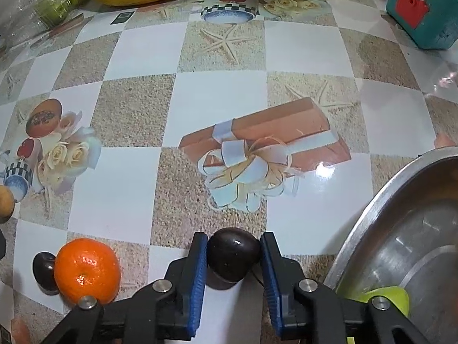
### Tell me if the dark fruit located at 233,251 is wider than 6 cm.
No

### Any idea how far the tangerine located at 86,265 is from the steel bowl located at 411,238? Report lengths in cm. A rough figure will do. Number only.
19

